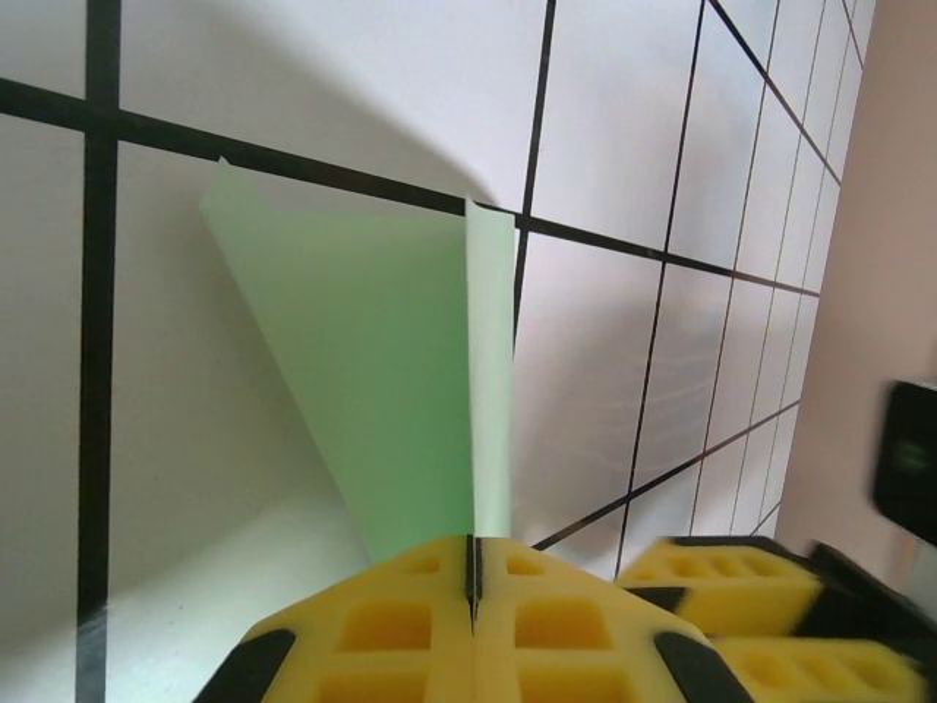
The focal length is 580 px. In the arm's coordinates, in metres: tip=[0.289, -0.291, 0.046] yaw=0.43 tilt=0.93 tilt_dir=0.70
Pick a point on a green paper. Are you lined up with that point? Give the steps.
Green paper: pixel (362, 306)
Where the gripper would land if lowered vertically: (329, 498)
Offset right in the picture ≈ 0.009 m
Offset up in the picture ≈ 0.037 m
Picture right, in the arm's axes = (cos(yaw), sin(yaw)) = (cos(0.43), sin(0.43)) = (0.909, 0.417)
Picture up, in the arm's axes = (-sin(yaw), cos(yaw)) = (-0.417, 0.909)
Move = offset right × picture right + offset up × picture up = 0.009 × (0.909, 0.417) + 0.037 × (-0.417, 0.909) = (-0.007, 0.037) m
New position = tip + move = (0.289, -0.291) + (-0.007, 0.037) = (0.282, -0.254) m
Distance to move = √((-0.007)² + 0.037²) = 0.038 m
Lined up (within 0.02 m)? 0.038 ≥ 0.02, so no
